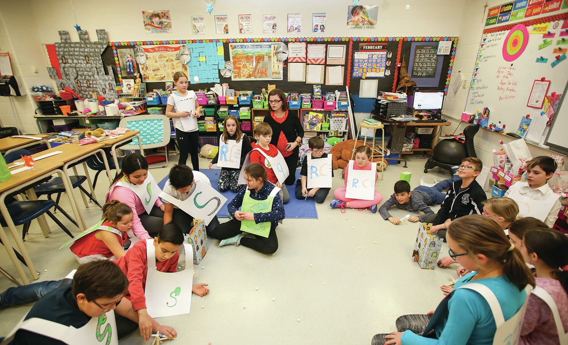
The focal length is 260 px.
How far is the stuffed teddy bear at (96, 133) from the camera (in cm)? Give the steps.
Edges: (85, 135), (104, 131)
Real size ≈ 26.0 cm
Apparent size = √((104 − 85)² + (135 − 131)²) = 19 px
Depth = focal length × real size ÷ apparent size = 260 × 26.0 ÷ 19 = 355.8 cm
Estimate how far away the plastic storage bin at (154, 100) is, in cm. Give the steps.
Edges: (146, 101), (160, 99)
Real size ≈ 27.7 cm
Apparent size = √((160 − 146)² + (101 − 99)²) = 14 px
Depth = focal length × real size ÷ apparent size = 260 × 27.7 ÷ 14 = 514.4 cm
